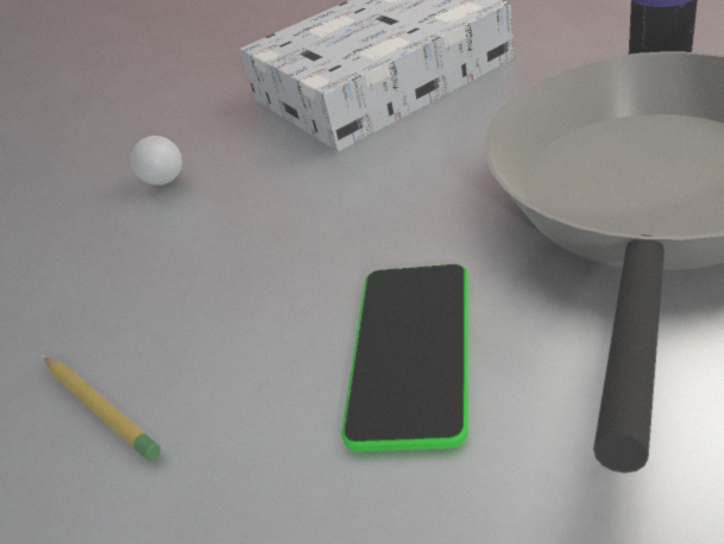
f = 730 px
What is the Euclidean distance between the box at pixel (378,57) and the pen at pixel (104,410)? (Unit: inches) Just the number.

15

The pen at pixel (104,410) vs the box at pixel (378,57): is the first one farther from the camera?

No.

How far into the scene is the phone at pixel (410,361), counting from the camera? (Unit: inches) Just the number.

17

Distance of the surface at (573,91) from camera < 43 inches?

Yes.

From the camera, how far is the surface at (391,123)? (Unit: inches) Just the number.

26

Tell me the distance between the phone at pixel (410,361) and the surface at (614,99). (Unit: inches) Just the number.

12

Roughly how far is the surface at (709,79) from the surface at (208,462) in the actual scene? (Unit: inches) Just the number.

18

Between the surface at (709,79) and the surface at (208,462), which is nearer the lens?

surface at (208,462)

